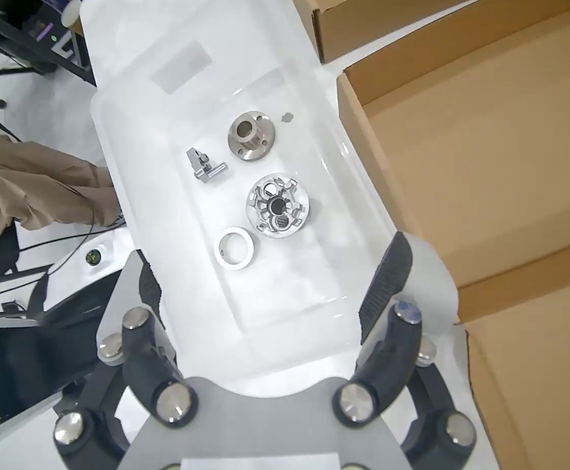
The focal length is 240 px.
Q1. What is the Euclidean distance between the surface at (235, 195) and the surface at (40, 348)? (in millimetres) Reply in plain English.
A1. I'd say 638 millimeters.

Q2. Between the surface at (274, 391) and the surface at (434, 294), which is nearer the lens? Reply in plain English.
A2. Looks like the surface at (434, 294).

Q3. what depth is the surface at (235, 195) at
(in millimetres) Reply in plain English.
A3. It's roughly 287 millimeters from the lens.

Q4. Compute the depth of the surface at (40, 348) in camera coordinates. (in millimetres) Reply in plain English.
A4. About 528 millimeters from the camera.

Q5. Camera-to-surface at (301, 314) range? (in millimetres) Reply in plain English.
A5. 262 millimeters.

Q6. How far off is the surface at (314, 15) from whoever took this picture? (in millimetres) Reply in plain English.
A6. 203 millimeters.

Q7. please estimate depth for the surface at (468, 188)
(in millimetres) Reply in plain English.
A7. The surface at (468, 188) sits about 224 millimeters away.

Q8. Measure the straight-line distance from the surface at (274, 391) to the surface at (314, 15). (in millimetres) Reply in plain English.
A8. They're about 375 millimeters apart.

